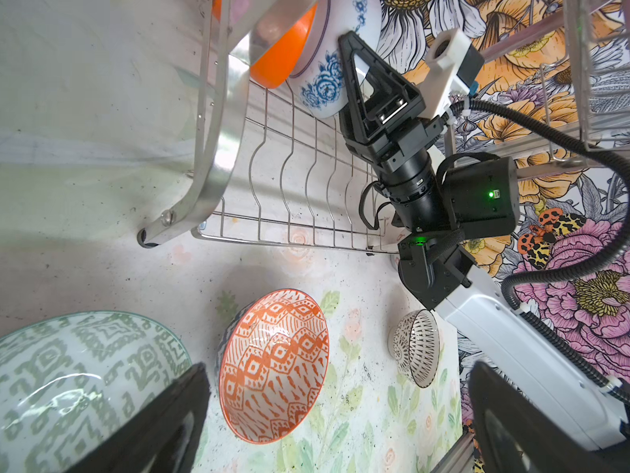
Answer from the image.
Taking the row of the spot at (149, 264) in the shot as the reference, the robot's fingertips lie below it.
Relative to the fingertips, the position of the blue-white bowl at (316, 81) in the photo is higher.
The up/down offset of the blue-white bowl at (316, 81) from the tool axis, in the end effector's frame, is 3.6 in up.
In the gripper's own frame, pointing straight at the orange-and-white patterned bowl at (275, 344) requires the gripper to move down.
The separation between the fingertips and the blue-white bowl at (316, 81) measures 9.1 in.
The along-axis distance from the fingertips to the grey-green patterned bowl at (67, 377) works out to 2.1 in.
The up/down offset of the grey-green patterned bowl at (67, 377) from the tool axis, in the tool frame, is 2.7 in down.
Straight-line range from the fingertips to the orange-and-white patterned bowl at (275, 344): 8.4 in.
